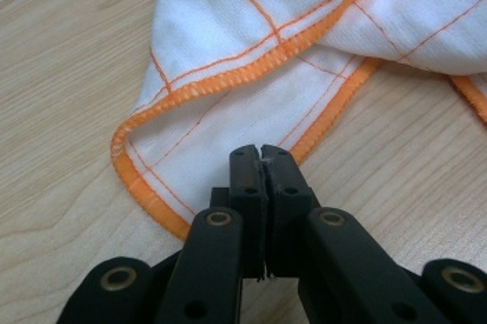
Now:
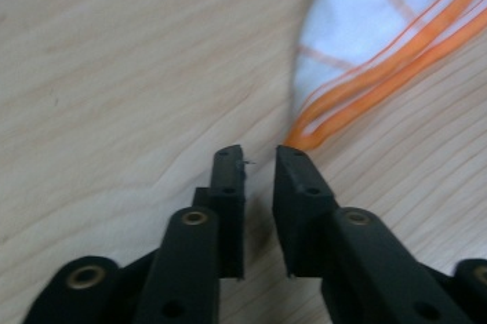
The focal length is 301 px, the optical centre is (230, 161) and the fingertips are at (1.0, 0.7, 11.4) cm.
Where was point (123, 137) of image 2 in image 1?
[25, 177]
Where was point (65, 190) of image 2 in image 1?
out of view
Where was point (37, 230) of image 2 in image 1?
out of view
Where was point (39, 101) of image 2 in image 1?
out of view
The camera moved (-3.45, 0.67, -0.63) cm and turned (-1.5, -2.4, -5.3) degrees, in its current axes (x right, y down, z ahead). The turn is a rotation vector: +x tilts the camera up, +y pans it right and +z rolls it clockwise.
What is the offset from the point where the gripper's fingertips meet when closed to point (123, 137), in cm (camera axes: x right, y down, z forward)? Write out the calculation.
Same point in image 1: (25, 177)
Lens distortion: small
Corrected for the turn = (25, 177) rotated by (1.5, 2.4, 5.3) degrees = (43, 151)
Disparity in x = 43 - 123 = -80 px
Pixels from centre = 43 - 230 = -187 px
Depth = (focal length · move right - pixels from centre · move ahead) / disparity = (301 · (-3.45) - (-187) · (-0.63)) / (-80) = (-1038.45 - 117.81) / (-80) = -1156.26 / (-80) = 14.5 cm
Right of the camera = (x - centre x) · depth / focal length = (123 - 230) · 14.5 / 301 = -5.2 cm
Down from the camera = (y - centre y) · depth / focal length = (137 - 161) · 14.5 / 301 = -1.2 cm
Offset = (right, down, depth) - fingertips = (-5.2, -1.2, 14.5) - (1.0, 0.7, 11.4) = (-6.2, -1.9, 3.1) cm
Between the fingers? no
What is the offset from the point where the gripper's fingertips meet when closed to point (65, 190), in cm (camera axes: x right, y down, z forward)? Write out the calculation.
Same point in image 1: out of view, so can't triangulate
Depth ≈ 13.3 cm
Right of the camera = (x - centre x) · depth / focal length = (65 - 230) · 13.3 / 301 = -7.3 cm
Down from the camera = (y - centre y) · depth / focal length = (190 - 161) · 13.3 / 301 = 1.3 cm
Offset = (right, down, depth) - fingertips = (-7.3, 1.3, 13.3) - (1.0, 0.7, 11.4) = (-8.3, 0.6, 1.9) cm
Between the fingers? no
